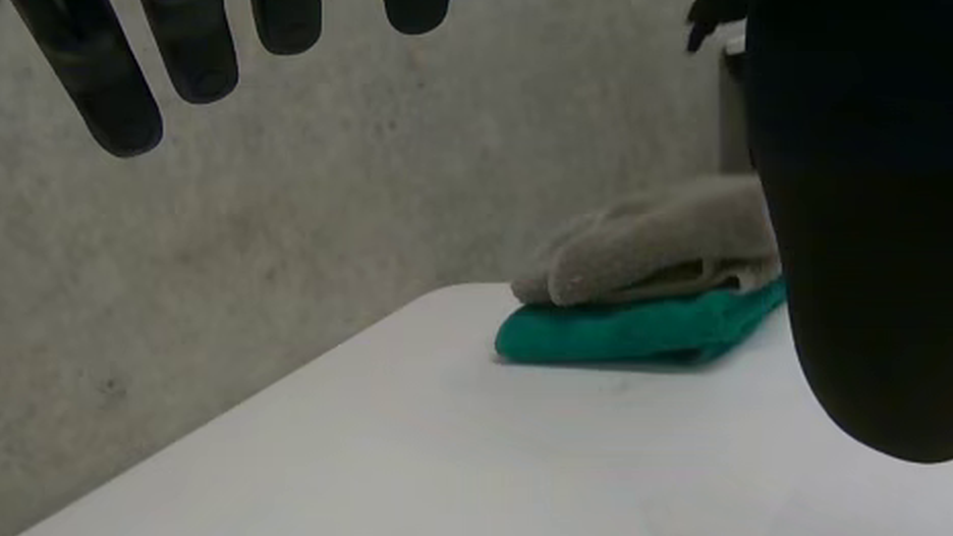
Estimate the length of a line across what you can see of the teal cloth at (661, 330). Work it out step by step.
True size ≈ 21.6 cm
Edge pixels: (495, 347), (763, 321)
Size in pixels = √((763 − 495)² + (347 − 321)²) = 269 px
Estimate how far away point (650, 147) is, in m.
1.43
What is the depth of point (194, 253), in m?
0.77
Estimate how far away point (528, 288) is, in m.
0.69
